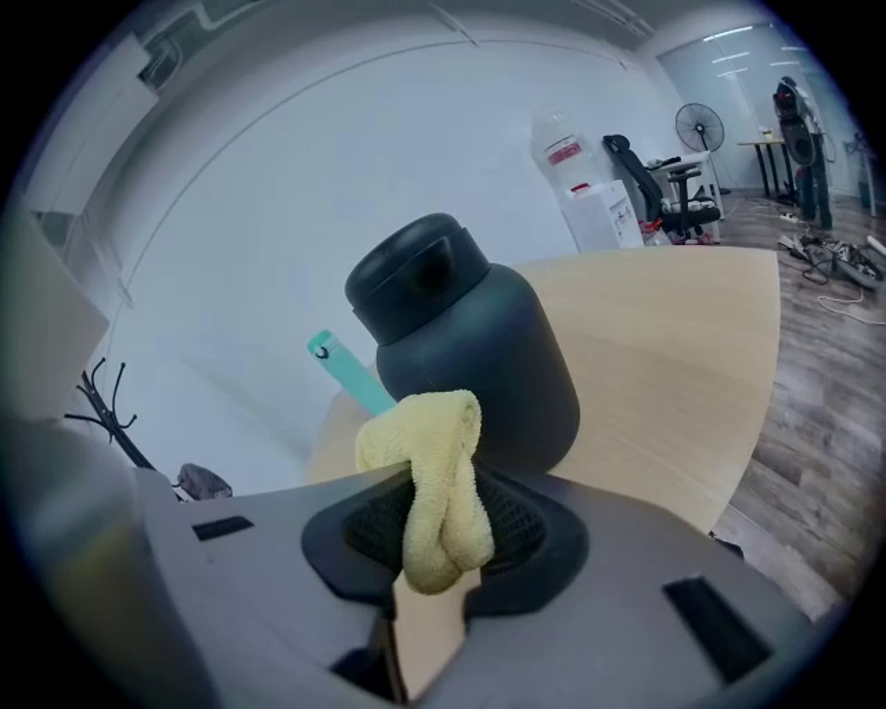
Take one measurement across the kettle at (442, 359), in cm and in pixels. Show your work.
True span: about 11.0 cm
Edges: (384, 384), (545, 317)
Span in the image = sqrt((545 - 384)^2 + (384 - 317)^2) = 174 px
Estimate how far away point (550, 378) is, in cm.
13.0
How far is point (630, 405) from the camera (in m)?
0.162
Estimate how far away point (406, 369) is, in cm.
12.1
